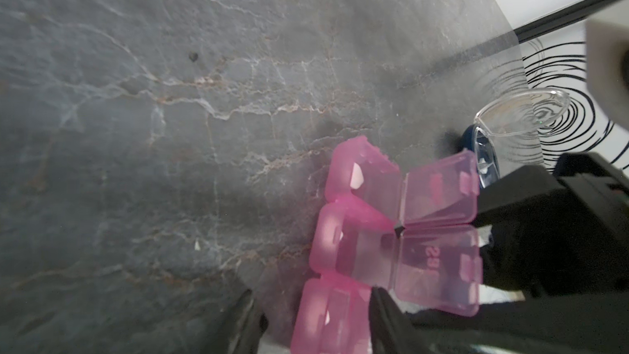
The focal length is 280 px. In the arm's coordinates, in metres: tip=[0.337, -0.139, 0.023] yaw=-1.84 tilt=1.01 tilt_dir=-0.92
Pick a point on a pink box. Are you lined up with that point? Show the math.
Pink box: pixel (352, 245)
Going straight down, the gripper lands at: (280, 288)
Offset right in the image ≈ 0.020 m
Offset up in the image ≈ 0.015 m
Image right, in the arm's axes = (cos(yaw), sin(yaw)) = (cos(-1.84), sin(-1.84)) = (-0.266, -0.964)
Image up, in the arm's axes = (-sin(yaw), cos(yaw)) = (0.964, -0.266)
Move = offset right · image right + offset up · image up = 0.020 · (-0.266, -0.964) + 0.015 · (0.964, -0.266) = (0.009, -0.023) m
Goal = tip + move = (0.337, -0.139) + (0.009, -0.023) = (0.346, -0.162) m
Length of the move = √(0.009² + (-0.023)²) = 0.025 m
Lined up (within 0.02 m)? 0.025 ≥ 0.02, so no
